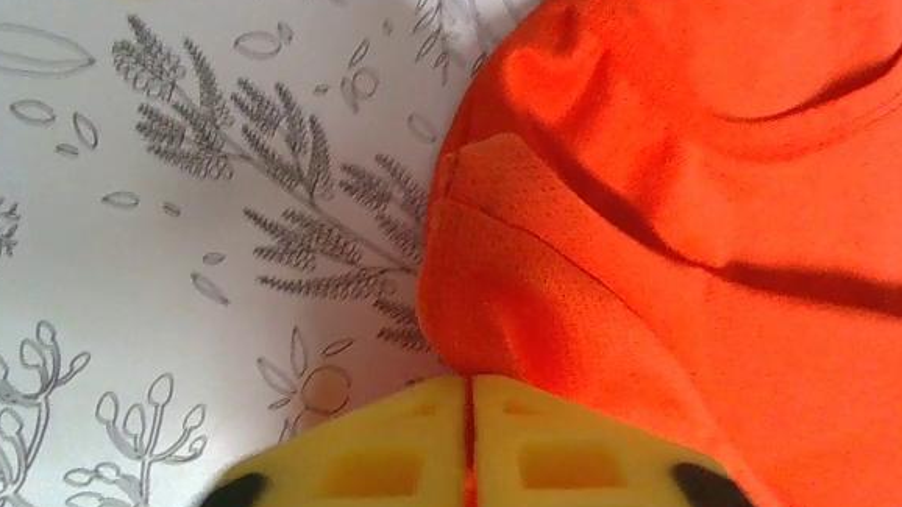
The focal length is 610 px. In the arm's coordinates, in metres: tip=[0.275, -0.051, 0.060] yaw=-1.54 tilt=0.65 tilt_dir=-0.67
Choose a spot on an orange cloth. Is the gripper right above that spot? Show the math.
Orange cloth: pixel (703, 195)
Going straight down, the gripper lands at: (377, 341)
Offset right in the image: about 0.089 m
Offset up in the image: about 0.030 m
Image right, in the arm's axes = (cos(yaw), sin(yaw)) = (cos(-1.54), sin(-1.54)) = (0.031, -1.000)
Image up, in the arm's axes = (-sin(yaw), cos(yaw)) = (1.000, 0.031)
Move = offset right * image right + offset up * image up = 0.089 * (0.031, -1.000) + 0.030 * (1.000, 0.031) = (0.033, -0.088) m
New position = tip + move = (0.275, -0.051) + (0.033, -0.088) = (0.308, -0.139) m
Distance to move = sqrt(0.033^2 + (-0.088)^2) = 0.094 m
Lined up (within 0.02 m)? 0.094 >= 0.02, so no
